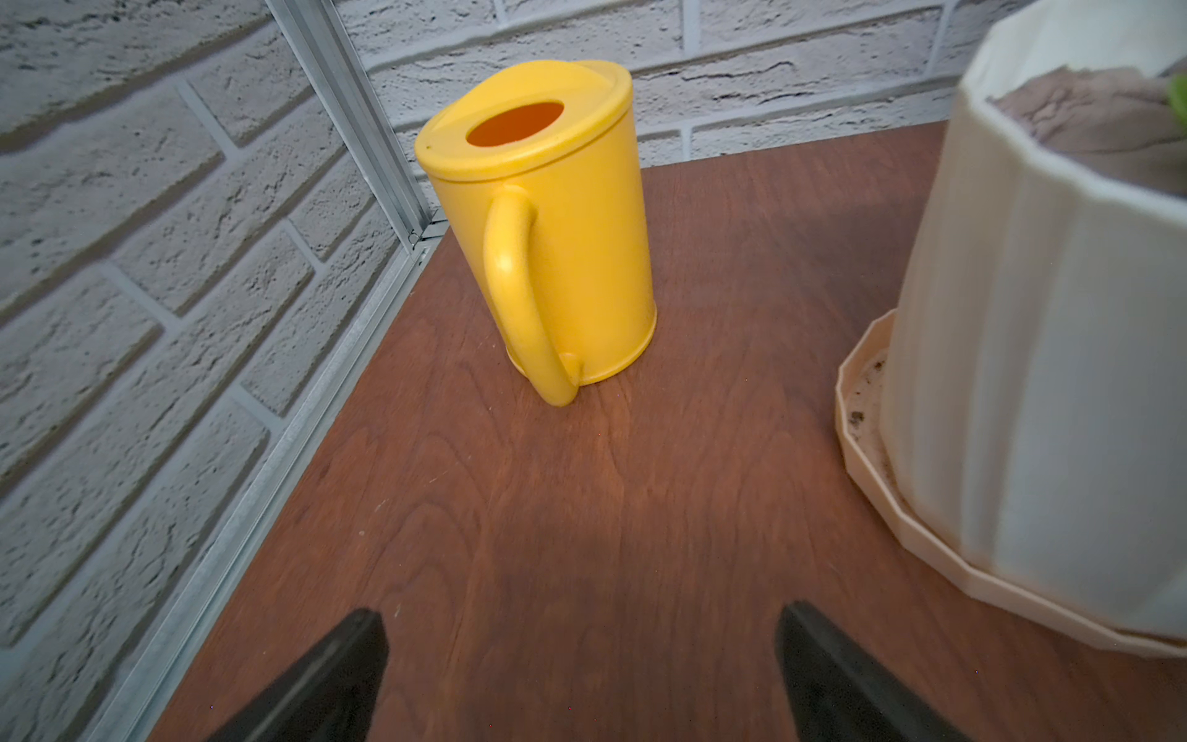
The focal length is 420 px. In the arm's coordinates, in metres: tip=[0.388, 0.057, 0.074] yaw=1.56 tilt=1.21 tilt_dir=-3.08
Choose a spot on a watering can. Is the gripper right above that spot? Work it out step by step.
Watering can: pixel (590, 245)
Going straight down, the gripper lands at: (622, 678)
Offset right in the picture ≈ 0.005 m (measured parallel to the ground, though from here the point appears left of the landing spot)
Offset up in the picture ≈ 0.134 m
Picture right, in the arm's axes = (cos(yaw), sin(yaw)) = (cos(1.56), sin(1.56)) = (0.011, 1.000)
Picture up, in the arm's axes = (-sin(yaw), cos(yaw)) = (-1.000, 0.011)
Move = offset right × picture right + offset up × picture up = 0.005 × (0.011, 1.000) + 0.134 × (-1.000, 0.011) = (-0.134, 0.006) m
Goal = tip + move = (0.388, 0.057) + (-0.134, 0.006) = (0.254, 0.063) m
Distance to move = √((-0.134)² + 0.006²) = 0.134 m
Lined up (within 0.02 m)? 0.134 ≥ 0.02, so no
